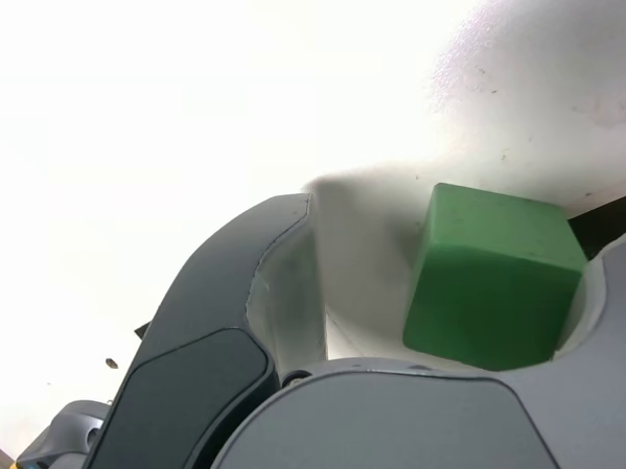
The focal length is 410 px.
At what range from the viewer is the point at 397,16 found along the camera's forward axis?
0.383 feet

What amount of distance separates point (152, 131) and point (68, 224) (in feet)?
0.258

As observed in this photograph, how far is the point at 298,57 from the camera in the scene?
0.427 feet

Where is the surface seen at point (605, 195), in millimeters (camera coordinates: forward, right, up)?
(124, 89, 12)

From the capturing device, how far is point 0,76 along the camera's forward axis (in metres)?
0.168

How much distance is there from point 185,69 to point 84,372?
218mm

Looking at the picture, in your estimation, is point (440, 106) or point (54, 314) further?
point (54, 314)

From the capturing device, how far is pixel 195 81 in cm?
14.4

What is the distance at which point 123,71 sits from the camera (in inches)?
5.92

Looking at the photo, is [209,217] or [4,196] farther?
[4,196]

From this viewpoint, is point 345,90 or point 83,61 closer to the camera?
point 345,90

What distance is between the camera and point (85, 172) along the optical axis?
18.0 centimetres

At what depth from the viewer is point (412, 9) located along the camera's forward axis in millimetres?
115

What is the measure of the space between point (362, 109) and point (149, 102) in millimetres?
81

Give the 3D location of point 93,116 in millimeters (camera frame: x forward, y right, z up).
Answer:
(164, -89, 48)

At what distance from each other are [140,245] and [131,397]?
0.138m

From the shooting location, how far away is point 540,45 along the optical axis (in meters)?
0.110
